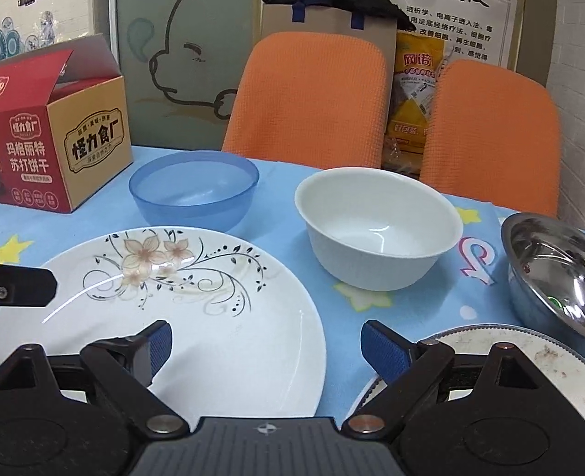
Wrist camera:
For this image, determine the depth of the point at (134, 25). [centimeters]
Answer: 122.0 cm
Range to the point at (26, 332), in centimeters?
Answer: 14.7 cm
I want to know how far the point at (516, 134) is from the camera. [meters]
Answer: 0.665 m
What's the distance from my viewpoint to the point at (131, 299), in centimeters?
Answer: 19.7 cm
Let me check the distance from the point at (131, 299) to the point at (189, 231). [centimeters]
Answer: 5.8 cm
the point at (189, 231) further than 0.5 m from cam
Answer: No
